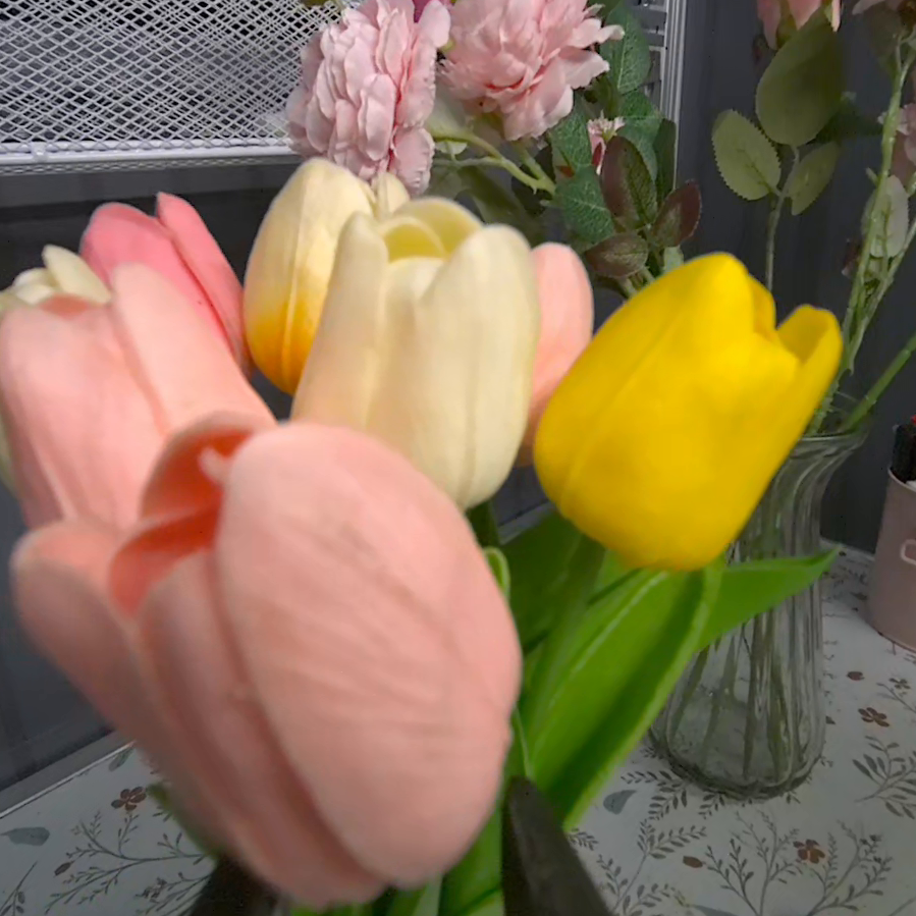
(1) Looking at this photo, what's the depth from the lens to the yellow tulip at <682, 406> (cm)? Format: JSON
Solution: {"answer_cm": 9.5}
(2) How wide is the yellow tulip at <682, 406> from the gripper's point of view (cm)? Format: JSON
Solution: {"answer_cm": 3.2}
